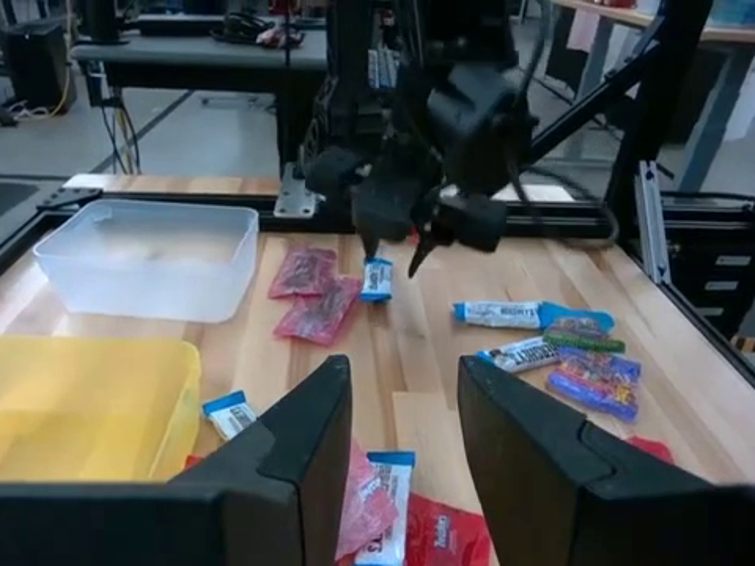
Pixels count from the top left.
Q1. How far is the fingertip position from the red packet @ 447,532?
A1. 9.6 inches

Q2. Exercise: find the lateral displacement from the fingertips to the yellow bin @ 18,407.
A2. 10.6 inches to the left

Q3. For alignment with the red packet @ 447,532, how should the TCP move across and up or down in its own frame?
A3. 1.7 inches to the right and 7.5 inches down

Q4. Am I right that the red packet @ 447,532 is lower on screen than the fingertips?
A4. yes

